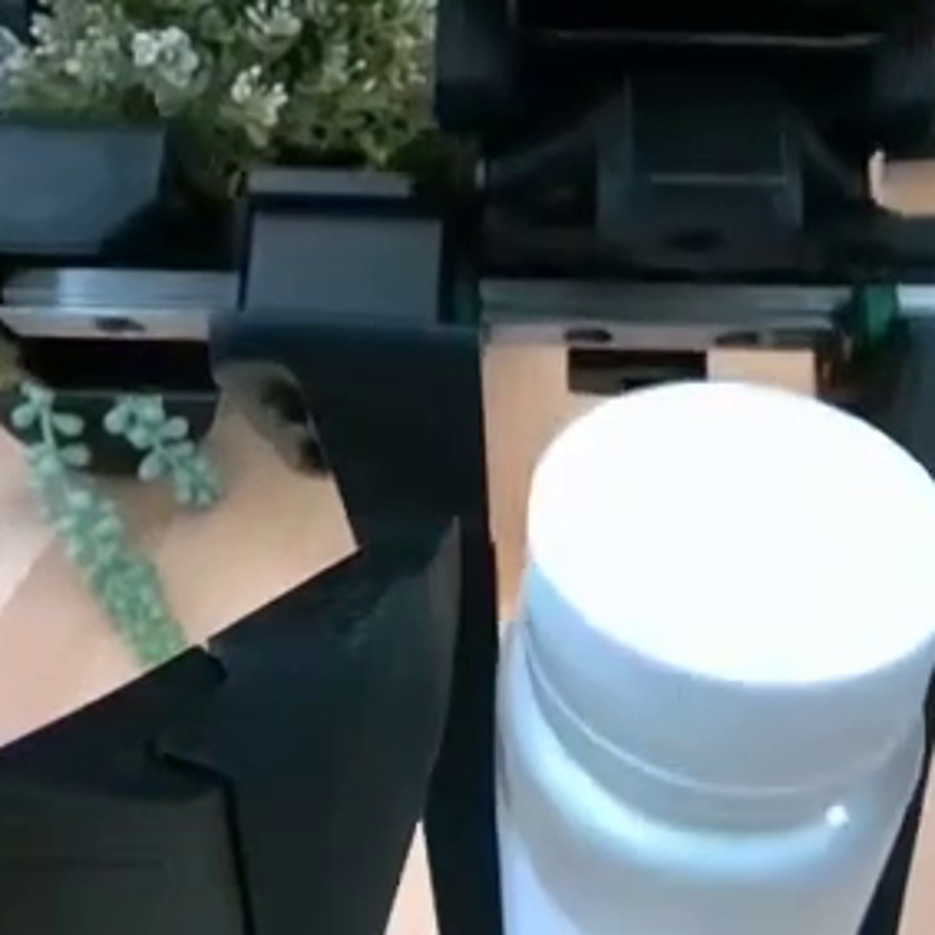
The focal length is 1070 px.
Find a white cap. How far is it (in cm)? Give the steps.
Position in the image: (741, 530)
Edge pixels: (730, 792), (755, 389)
Apparent size = sqrt((755 - 730)^2 + (792 - 389)^2) = 404 px
Physical size: about 3.5 cm
Distance = focal length * physical size / apparent size = 1070 * 3.5 / 404 = 9.3 cm
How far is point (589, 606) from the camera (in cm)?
8.1
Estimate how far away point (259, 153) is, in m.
0.40
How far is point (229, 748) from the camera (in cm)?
6.2
